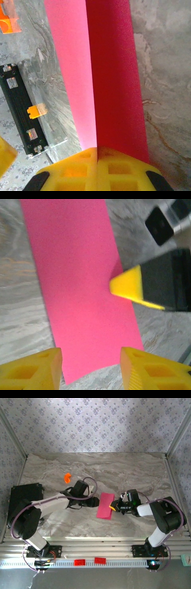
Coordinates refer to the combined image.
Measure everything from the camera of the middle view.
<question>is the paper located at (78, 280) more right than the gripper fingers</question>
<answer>no</answer>
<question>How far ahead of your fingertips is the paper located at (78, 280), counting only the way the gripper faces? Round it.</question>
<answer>10 centimeters in the pointing direction.</answer>
